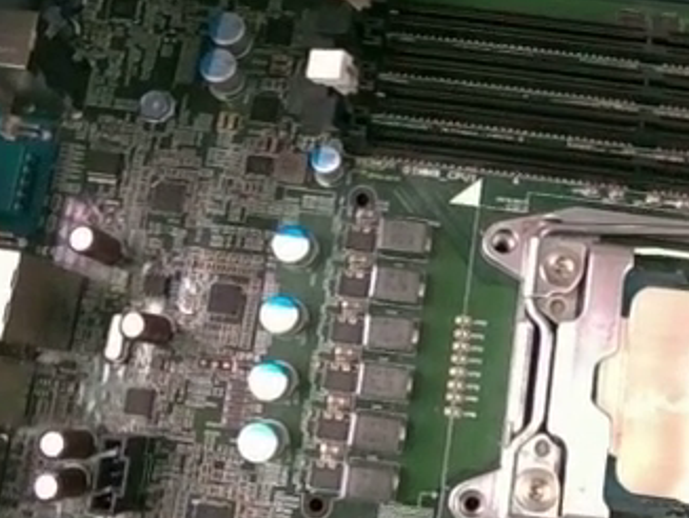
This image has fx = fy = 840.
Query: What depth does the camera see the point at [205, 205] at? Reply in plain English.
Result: In this image, the depth of the point at [205, 205] is roughly 19.1 cm.
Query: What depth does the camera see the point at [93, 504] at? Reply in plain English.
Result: In this image, the depth of the point at [93, 504] is roughly 17.2 cm.
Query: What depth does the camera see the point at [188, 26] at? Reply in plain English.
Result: In this image, the depth of the point at [188, 26] is roughly 20.0 cm.
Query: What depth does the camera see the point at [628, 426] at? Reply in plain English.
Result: In this image, the depth of the point at [628, 426] is roughly 16.4 cm.
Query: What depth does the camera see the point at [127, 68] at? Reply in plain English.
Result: In this image, the depth of the point at [127, 68] is roughly 20.0 cm.
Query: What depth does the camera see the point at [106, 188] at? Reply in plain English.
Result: In this image, the depth of the point at [106, 188] is roughly 19.5 cm.
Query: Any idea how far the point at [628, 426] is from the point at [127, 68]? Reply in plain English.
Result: Going straight from the point at [628, 426] to the point at [127, 68] covers 13.7 cm.
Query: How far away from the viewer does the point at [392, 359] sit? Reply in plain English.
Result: The point at [392, 359] has a depth from the camera of 17.9 cm.
